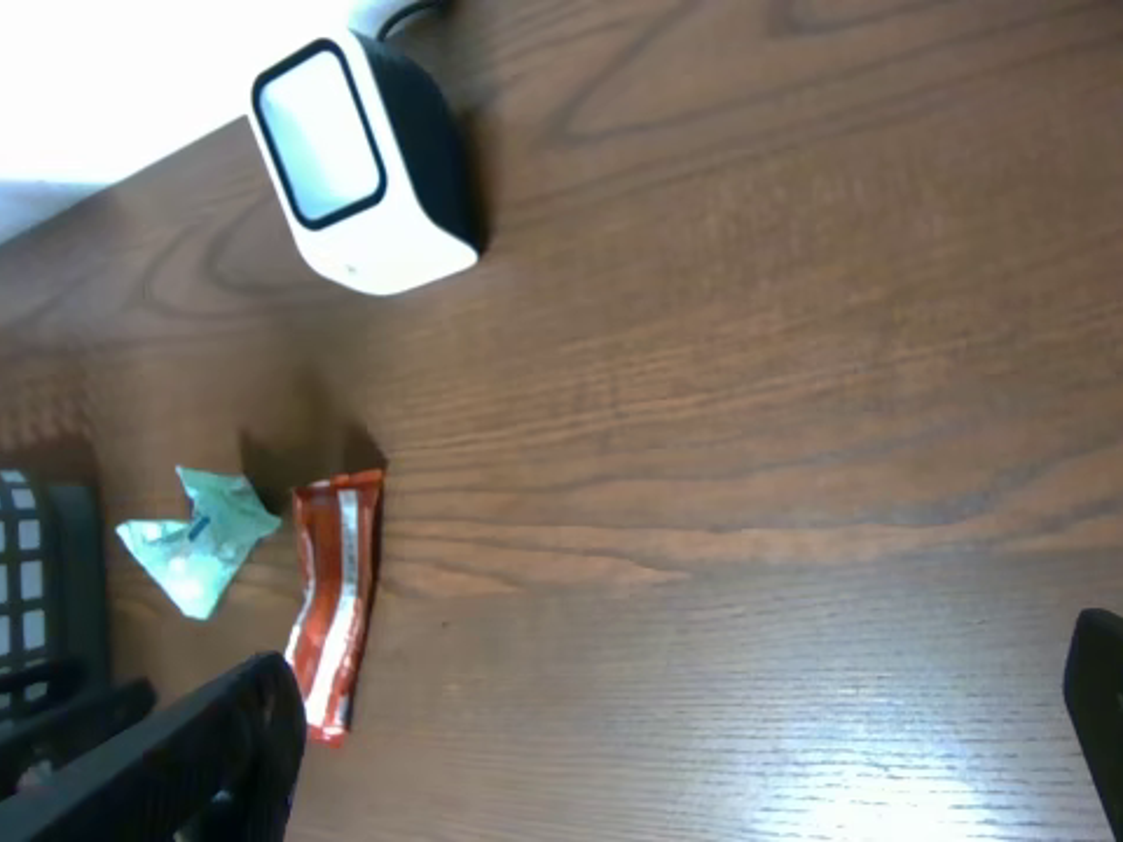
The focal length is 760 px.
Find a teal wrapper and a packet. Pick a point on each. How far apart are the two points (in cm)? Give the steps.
Teal wrapper: pixel (190, 553), depth: about 48.4 cm
Packet: pixel (335, 501), depth: about 48.1 cm
Offset across the image: about 10.1 cm
Depth offset = 48.4 - 48.1 = 0.3 cm
Straight-line distance = sqrt(offset across the image^2 + depth offset^2) = sqrt(10.1^2 + 0.3^2) = 10.1 cm
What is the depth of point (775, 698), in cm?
35.0
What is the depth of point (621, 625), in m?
0.39
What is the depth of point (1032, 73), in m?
0.31
